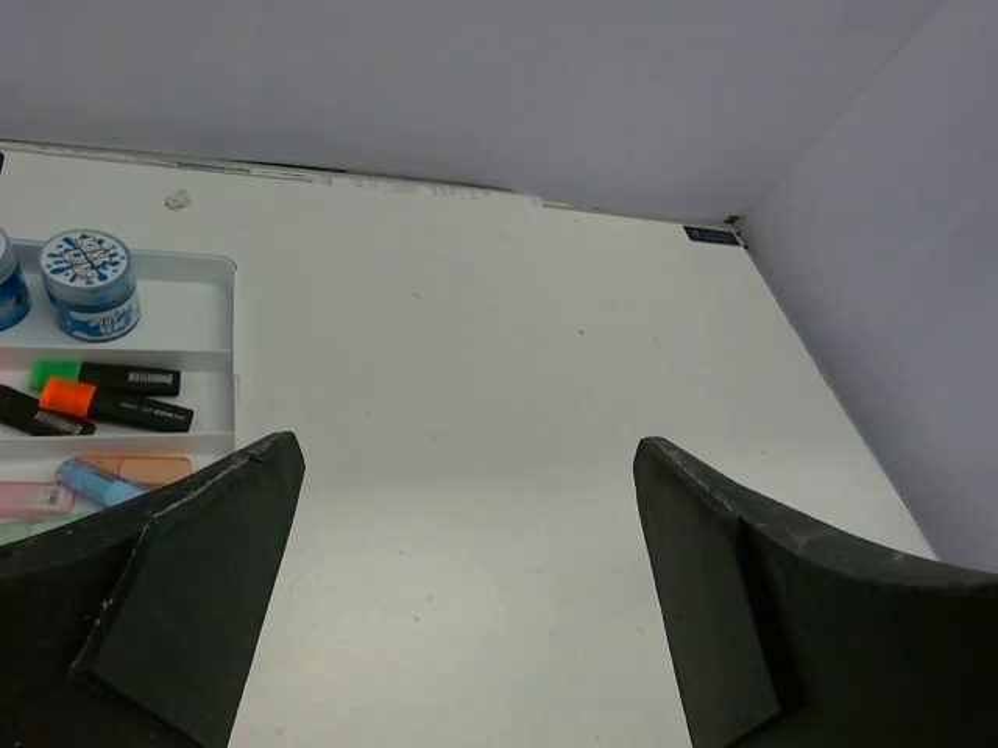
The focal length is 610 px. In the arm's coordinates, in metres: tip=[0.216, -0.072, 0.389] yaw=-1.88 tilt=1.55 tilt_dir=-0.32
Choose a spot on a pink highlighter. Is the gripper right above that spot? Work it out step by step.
Pink highlighter: at (47, 494)
Going straight down, the gripper lands at: (286, 707)
Gap right in the picture ≈ -0.195 m
Gap up in the picture ≈ 0.121 m
Picture right, in the arm's axes = (cos(yaw), sin(yaw)) = (cos(-1.88), sin(-1.88)) = (-0.304, -0.953)
Picture up, in the arm's axes = (-sin(yaw), cos(yaw)) = (0.953, -0.304)
Move = gap right · picture right + gap up · picture up = -0.195 · (-0.304, -0.953) + 0.121 · (0.953, -0.304) = (0.175, 0.149) m
Target = tip + move = (0.216, -0.072) + (0.175, 0.149) = (0.391, 0.077) m
Length of the move = √(0.175² + 0.149²) = 0.230 m
Lined up (within 0.02 m)? 0.230 ≥ 0.02, so no
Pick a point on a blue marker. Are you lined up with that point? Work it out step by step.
Blue marker: at (95, 483)
Going straight down, the gripper lands at: (286, 707)
Gap right in the picture ≈ -0.165 m
Gap up in the picture ≈ 0.128 m
Picture right, in the arm's axes = (cos(yaw), sin(yaw)) = (cos(-1.88), sin(-1.88)) = (-0.304, -0.953)
Picture up, in the arm's axes = (-sin(yaw), cos(yaw)) = (0.953, -0.304)
Move = gap right · picture right + gap up · picture up = -0.165 · (-0.304, -0.953) + 0.128 · (0.953, -0.304) = (0.172, 0.118) m
Target = tip + move = (0.216, -0.072) + (0.172, 0.118) = (0.388, 0.046) m
Length of the move = √(0.172² + 0.118²) = 0.209 m
Lined up (within 0.02 m)? 0.209 ≥ 0.02, so no
